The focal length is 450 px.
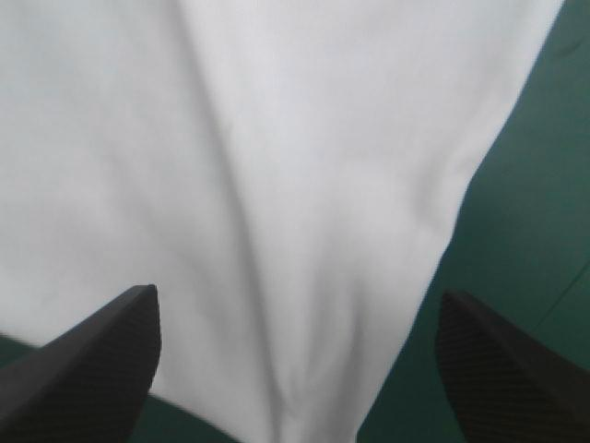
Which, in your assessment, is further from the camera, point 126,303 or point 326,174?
point 326,174

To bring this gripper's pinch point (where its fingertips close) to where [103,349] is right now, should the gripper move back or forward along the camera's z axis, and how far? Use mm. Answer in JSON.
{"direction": "back", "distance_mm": 32}

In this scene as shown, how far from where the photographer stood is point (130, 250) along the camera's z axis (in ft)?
0.602

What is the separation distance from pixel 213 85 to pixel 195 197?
0.141ft

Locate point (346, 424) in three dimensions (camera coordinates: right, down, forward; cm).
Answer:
(2.1, 9.0, 18.5)

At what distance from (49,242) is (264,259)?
0.090 m

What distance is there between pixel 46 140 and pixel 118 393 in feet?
0.392

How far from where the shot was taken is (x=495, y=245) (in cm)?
16.4

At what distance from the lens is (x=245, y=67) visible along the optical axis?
0.159 m

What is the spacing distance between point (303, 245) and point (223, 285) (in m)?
0.037

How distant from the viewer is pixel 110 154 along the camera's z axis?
17.6 centimetres

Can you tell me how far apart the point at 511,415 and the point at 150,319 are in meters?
0.082

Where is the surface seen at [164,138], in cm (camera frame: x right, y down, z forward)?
(-4.8, -2.3, 17.1)

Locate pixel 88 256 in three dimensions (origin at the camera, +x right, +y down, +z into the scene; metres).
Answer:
(-0.084, 0.023, 0.187)

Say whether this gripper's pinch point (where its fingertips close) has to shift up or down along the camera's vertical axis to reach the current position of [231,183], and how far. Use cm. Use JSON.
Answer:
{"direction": "up", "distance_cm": 3.9}

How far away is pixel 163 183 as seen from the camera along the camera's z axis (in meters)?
0.176

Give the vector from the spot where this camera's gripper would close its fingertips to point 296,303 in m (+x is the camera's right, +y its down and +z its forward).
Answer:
(-0.001, 0.007, 0.053)

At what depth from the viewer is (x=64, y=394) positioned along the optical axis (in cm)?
7.6

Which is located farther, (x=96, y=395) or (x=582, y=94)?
(x=582, y=94)

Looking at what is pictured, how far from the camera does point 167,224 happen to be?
0.586 ft

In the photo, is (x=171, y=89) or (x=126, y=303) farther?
(x=171, y=89)

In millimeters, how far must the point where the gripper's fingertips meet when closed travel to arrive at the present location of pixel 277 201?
57

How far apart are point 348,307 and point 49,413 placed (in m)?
0.119

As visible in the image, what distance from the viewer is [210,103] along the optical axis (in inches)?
6.47

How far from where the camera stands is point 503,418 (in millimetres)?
88
